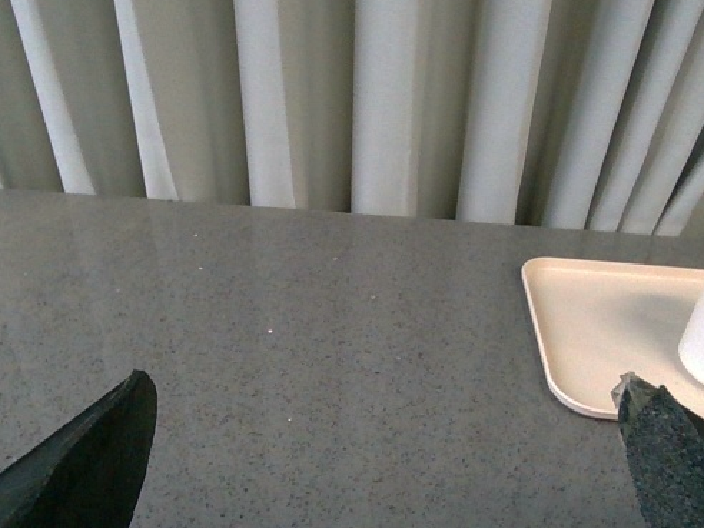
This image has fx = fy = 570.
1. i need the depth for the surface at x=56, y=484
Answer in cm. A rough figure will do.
around 7 centimeters
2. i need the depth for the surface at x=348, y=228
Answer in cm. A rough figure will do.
around 68 centimeters
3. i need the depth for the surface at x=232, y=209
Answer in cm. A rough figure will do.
around 72 centimeters
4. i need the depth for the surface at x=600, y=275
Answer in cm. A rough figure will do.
around 60 centimeters
